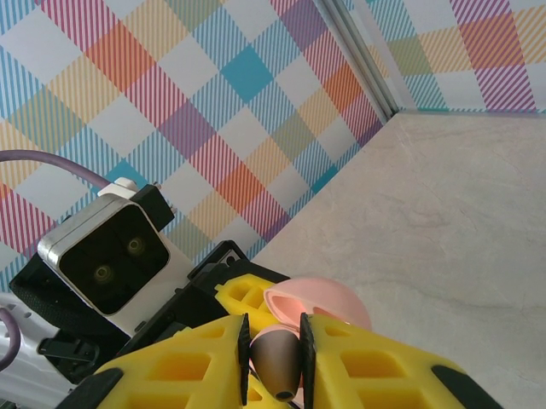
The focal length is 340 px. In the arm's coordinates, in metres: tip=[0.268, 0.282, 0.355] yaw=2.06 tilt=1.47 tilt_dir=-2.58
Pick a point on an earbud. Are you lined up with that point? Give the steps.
Earbud: at (275, 359)
Going straight down, the gripper lands at: (274, 331)
Error right in the image ≈ 0.001 m
Error up in the image ≈ -0.009 m
Image right, in the arm's axes = (cos(yaw), sin(yaw)) = (cos(2.06), sin(2.06)) = (-0.470, 0.883)
Image up, in the arm's axes = (-sin(yaw), cos(yaw)) = (-0.883, -0.470)
Move = error right × image right + error up × image up = 0.001 × (-0.470, 0.883) + (-0.009) × (-0.883, -0.470) = (0.007, 0.005) m
Target = tip + move = (0.268, 0.282) + (0.007, 0.005) = (0.275, 0.287) m
Distance to move = √(0.007² + 0.005²) = 0.009 m
Lined up (within 0.02 m)? 0.009 < 0.02, so yes
